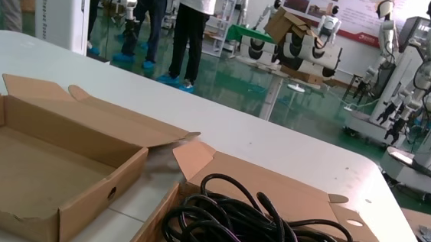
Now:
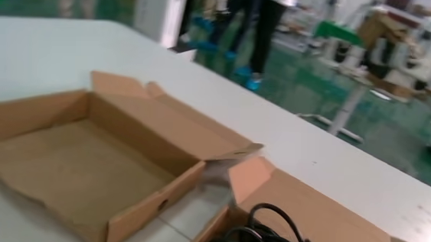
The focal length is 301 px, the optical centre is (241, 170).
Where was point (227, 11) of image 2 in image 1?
[136, 19]
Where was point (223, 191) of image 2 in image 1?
[170, 177]
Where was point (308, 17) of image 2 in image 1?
[219, 23]
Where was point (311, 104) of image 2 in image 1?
[235, 104]
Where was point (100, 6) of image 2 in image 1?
out of view
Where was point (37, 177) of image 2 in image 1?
out of view
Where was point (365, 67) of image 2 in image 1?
[279, 61]
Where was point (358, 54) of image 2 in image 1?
[272, 50]
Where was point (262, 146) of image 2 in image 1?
[200, 133]
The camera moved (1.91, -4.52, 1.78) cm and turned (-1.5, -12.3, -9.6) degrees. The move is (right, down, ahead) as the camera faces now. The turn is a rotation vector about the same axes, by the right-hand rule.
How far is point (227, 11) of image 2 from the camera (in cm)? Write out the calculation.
Same point in image 1: (136, 19)
Lens distortion: small
Corrected for the turn = (136, 19) rotated by (1.5, 12.3, 9.6) degrees = (229, 6)
Disparity in y = 6 - 11 = -5 px, too small to triangulate
Depth ≈ 235.4 cm
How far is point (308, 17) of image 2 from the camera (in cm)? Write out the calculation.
Same point in image 1: (219, 23)
Lens distortion: small
Corrected for the turn = (219, 23) rotated by (1.5, 12.3, 9.6) degrees = (310, 14)
Disparity in y = 14 - 17 = -3 px, too small to triangulate
Depth ≈ 390.4 cm
